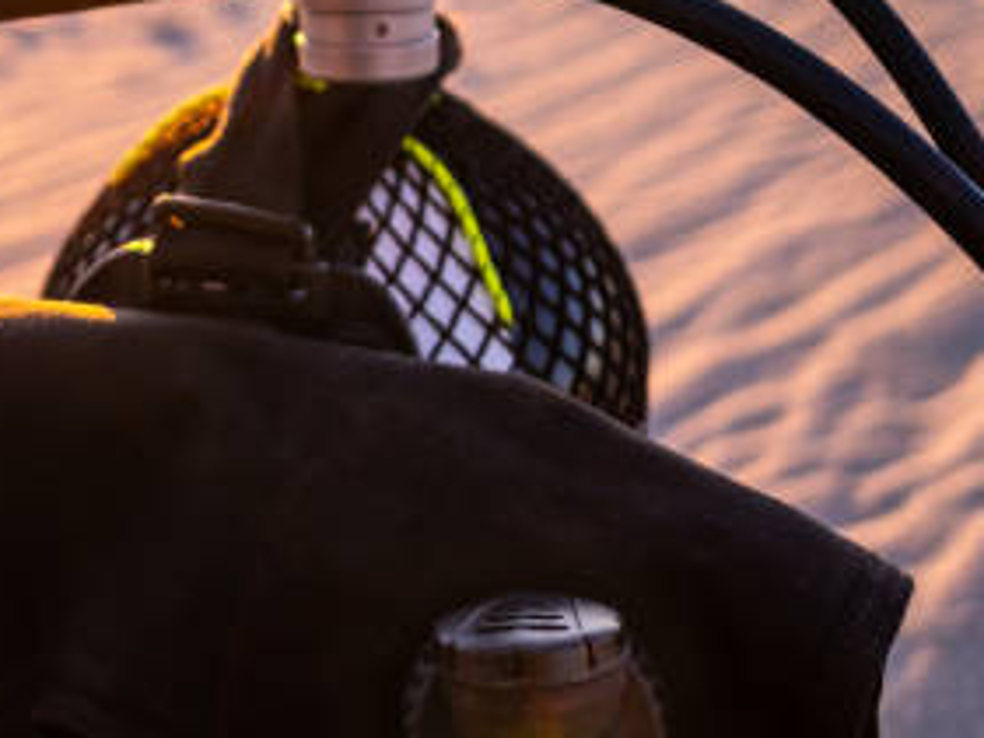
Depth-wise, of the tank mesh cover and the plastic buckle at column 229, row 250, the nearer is the plastic buckle.
